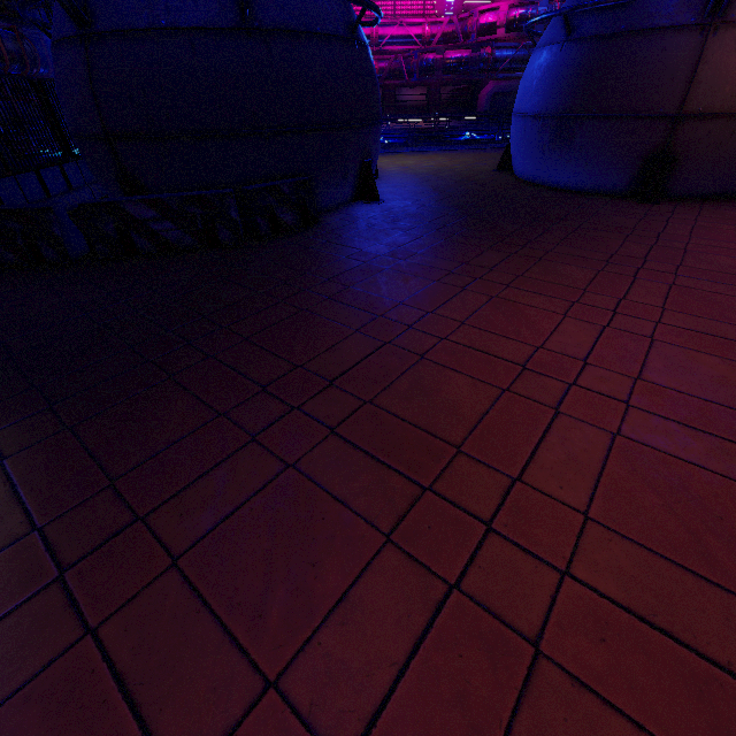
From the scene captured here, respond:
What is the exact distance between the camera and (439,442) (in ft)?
9.28

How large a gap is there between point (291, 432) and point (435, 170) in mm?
13498

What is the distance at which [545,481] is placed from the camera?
2.52 meters

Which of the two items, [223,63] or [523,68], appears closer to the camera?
[223,63]

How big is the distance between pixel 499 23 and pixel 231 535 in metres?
42.0

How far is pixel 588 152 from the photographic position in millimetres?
9234

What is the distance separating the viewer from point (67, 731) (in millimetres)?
1563

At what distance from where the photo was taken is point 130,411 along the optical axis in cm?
321

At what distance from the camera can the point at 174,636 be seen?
6.02 feet

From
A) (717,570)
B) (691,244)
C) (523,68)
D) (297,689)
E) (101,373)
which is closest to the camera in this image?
(297,689)

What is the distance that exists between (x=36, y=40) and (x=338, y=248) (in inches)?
1054

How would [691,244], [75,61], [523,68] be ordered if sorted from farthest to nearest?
[523,68] > [75,61] > [691,244]

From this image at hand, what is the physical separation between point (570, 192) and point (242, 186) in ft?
27.8

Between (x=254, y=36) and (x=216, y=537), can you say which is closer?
(x=216, y=537)

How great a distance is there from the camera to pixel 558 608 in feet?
6.20

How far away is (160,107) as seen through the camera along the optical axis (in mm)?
6676

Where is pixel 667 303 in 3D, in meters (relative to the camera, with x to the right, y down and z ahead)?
(3.74, -0.81, 4.59)

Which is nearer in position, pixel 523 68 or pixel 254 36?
pixel 254 36

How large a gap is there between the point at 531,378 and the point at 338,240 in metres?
4.84

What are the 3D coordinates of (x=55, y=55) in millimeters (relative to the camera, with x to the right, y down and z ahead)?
(-6115, -6115, 7207)

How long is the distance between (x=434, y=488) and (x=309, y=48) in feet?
27.6

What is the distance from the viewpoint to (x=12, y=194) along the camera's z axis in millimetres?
8047

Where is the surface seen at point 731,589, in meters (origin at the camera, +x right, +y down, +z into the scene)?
(1.92, 1.17, 1.94)
